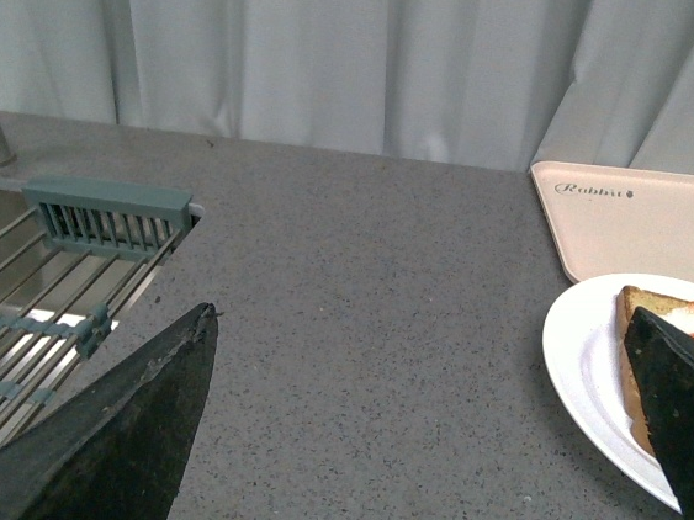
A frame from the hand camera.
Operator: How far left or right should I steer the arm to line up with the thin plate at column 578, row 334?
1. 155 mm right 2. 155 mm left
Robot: 1. 155 mm right
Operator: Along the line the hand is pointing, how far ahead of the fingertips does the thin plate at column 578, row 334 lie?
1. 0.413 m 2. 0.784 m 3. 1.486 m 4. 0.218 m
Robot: 4. 0.218 m
